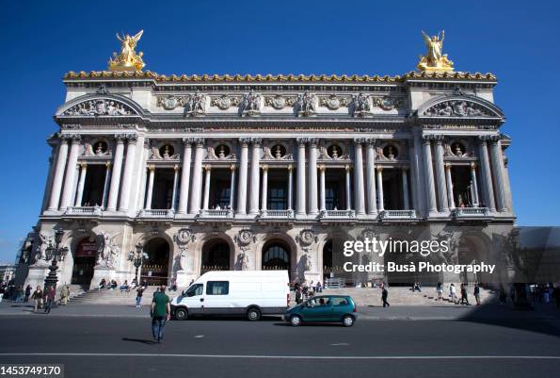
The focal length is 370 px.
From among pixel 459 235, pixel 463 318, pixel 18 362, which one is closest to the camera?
pixel 18 362

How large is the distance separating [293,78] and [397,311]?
26909 mm

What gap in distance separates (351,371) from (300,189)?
29790 millimetres

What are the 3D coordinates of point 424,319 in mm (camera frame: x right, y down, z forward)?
(7654, 6903, 19575)

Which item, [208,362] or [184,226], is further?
[184,226]

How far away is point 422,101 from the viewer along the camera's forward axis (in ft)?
129

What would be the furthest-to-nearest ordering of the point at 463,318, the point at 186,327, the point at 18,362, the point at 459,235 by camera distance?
1. the point at 459,235
2. the point at 463,318
3. the point at 186,327
4. the point at 18,362

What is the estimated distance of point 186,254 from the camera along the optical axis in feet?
116

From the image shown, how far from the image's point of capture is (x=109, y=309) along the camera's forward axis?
949 inches

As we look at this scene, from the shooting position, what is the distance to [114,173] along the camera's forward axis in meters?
37.3

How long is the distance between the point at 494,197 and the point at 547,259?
65.7 ft

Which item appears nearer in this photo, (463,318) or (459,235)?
(463,318)

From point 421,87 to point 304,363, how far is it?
37370mm

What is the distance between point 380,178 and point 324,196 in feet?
20.0

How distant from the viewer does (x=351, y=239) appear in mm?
35360

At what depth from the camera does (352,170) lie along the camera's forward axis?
38899mm

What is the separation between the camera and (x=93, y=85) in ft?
134

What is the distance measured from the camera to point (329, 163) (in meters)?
38.5

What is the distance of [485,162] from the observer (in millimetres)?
36915

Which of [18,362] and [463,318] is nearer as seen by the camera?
[18,362]

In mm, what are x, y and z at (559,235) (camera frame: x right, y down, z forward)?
(12536, 2068, 16513)

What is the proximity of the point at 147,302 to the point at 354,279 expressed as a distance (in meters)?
18.1

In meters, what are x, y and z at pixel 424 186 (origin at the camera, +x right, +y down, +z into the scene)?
(14.42, -0.28, 36.89)
